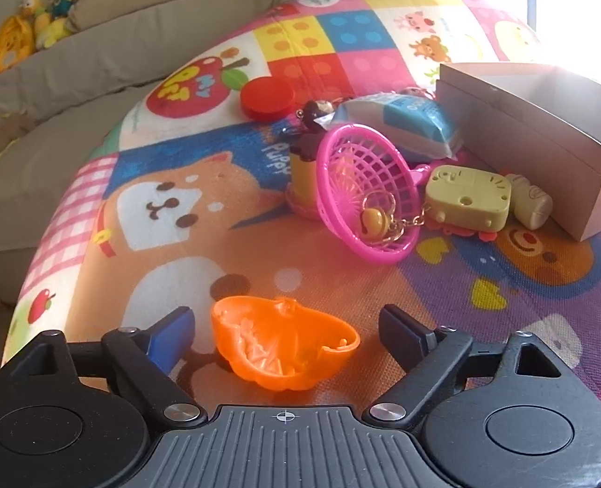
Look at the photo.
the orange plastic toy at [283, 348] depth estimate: 13.3 centimetres
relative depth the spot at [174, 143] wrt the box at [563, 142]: 19.9 centimetres
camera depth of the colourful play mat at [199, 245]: 22.6 centimetres
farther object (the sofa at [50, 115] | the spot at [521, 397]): The sofa at [50, 115]
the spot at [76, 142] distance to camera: 70.1 centimetres
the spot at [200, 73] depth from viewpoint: 41.3 centimetres
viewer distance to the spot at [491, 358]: 8.7 centimetres
